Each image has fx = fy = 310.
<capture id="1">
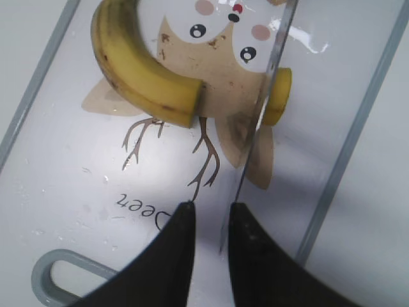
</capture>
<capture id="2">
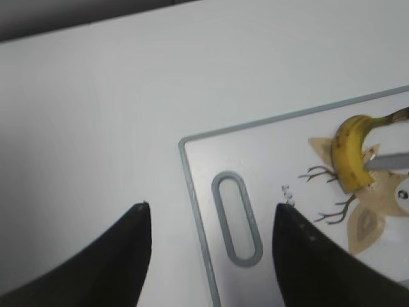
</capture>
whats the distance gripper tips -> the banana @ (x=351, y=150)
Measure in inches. 11.0 inches
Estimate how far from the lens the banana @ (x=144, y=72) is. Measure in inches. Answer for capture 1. 7.5 inches
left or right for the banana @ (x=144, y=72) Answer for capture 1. left
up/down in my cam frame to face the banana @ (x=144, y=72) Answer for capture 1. up
